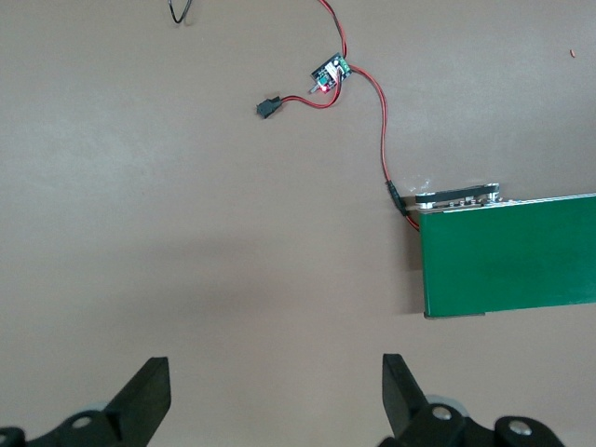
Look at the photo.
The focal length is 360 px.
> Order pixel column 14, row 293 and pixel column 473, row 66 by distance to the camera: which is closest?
pixel column 473, row 66
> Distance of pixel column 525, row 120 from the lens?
52.2 centimeters
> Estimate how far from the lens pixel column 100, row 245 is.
59.4 centimeters
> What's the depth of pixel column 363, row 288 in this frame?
57.9 centimeters
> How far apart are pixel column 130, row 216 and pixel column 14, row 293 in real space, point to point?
25.8 centimeters
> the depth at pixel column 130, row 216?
58.2 centimeters
